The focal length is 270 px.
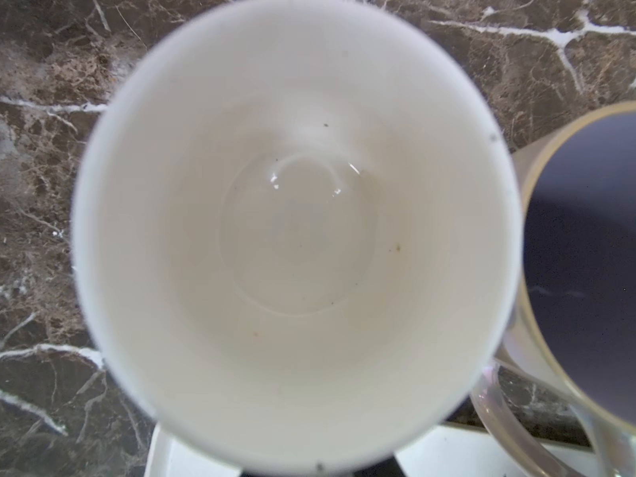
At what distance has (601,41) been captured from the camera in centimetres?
20.1

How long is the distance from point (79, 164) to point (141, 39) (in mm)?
97

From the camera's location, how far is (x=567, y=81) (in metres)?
0.20

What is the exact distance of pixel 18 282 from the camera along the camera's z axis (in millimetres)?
183

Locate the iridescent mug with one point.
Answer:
(618, 268)

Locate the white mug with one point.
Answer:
(296, 231)

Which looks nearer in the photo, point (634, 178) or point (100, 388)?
point (634, 178)

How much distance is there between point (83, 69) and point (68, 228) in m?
0.11

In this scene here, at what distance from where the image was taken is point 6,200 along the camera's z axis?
18.8cm

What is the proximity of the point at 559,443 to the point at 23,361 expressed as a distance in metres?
0.36

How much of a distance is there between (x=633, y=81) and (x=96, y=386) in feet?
1.44

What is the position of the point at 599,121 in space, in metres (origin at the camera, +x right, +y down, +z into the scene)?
(0.080, -0.031, 0.074)

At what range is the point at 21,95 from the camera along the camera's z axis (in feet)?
0.64

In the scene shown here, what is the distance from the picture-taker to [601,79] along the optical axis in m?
0.20

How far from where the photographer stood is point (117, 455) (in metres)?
0.17

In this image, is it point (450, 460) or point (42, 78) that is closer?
point (450, 460)

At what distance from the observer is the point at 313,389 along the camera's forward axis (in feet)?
0.23

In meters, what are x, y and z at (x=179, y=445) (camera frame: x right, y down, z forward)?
(-0.087, 0.122, 0.171)

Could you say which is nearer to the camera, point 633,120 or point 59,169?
point 633,120
